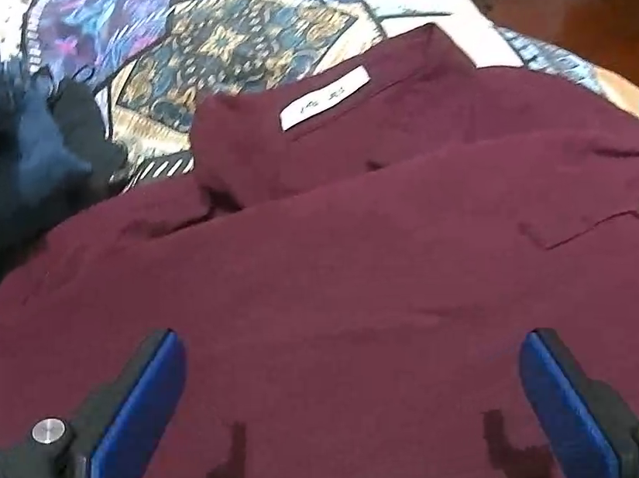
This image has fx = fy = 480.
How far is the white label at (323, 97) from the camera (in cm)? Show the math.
True span ~ 6.5 cm
Opposite edges: (280, 120), (368, 75)
Apparent span = sqrt((368 - 280)**2 + (120 - 75)**2) = 99 px
Distance from the camera = focal length * true span / apparent span = 480 * 6.5 / 99 = 31.5 cm
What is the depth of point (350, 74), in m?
0.31
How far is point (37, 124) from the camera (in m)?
0.27
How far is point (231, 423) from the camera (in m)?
0.17
